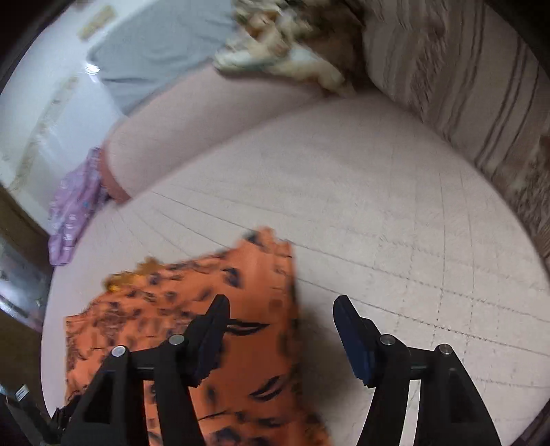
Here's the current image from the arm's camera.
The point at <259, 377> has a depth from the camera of 0.140 m.
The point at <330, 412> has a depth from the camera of 0.129 m.
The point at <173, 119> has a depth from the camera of 0.444 m.
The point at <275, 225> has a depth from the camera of 0.261 m.
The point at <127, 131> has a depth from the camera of 0.452 m.
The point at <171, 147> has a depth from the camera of 0.483 m.
